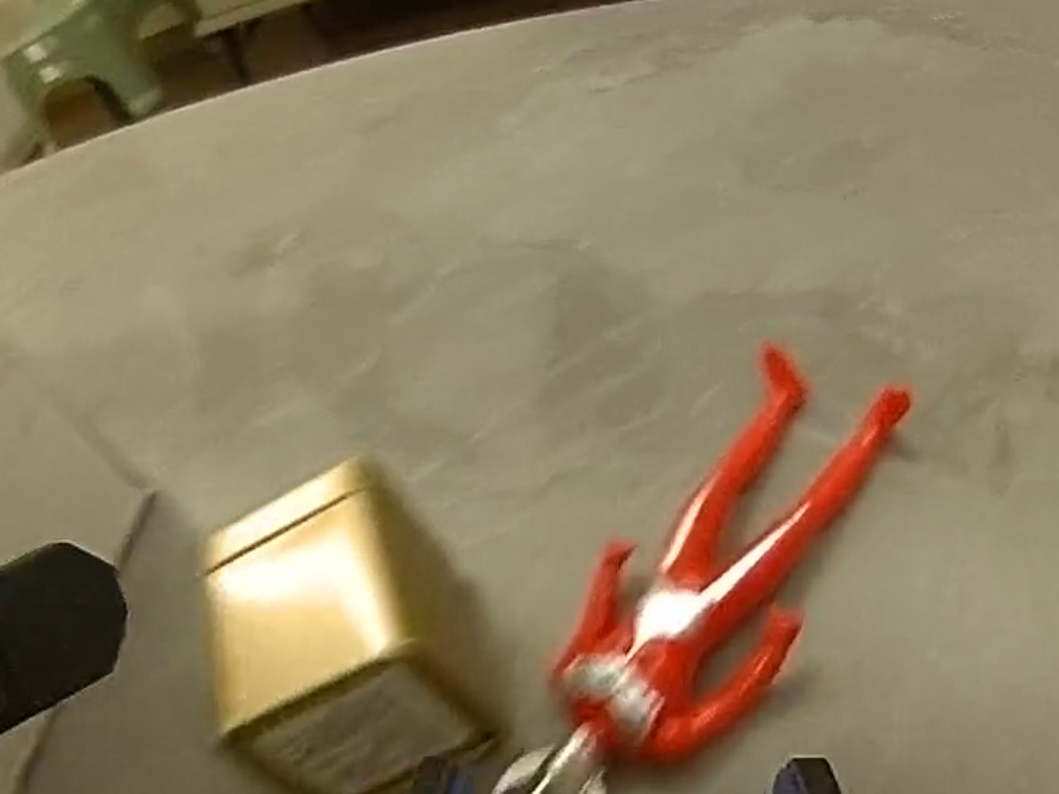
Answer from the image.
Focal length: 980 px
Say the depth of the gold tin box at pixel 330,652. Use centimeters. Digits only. 17.3
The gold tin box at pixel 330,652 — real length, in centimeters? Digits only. 6.5
